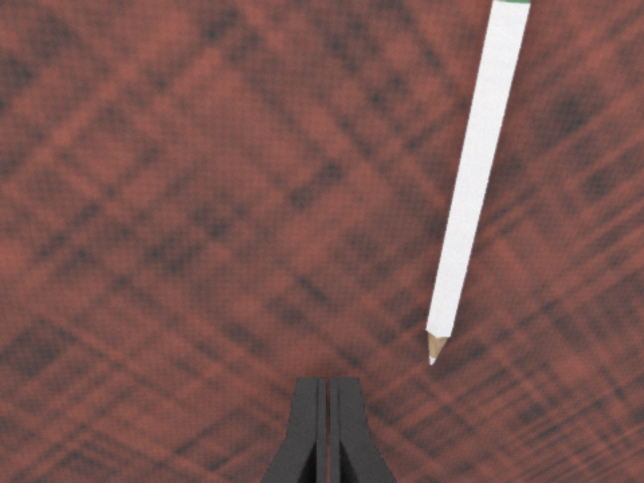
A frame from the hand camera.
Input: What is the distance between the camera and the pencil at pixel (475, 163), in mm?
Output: roughly 101 mm
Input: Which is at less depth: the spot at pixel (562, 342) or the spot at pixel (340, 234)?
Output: the spot at pixel (340, 234)
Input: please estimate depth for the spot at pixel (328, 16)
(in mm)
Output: roughly 89 mm
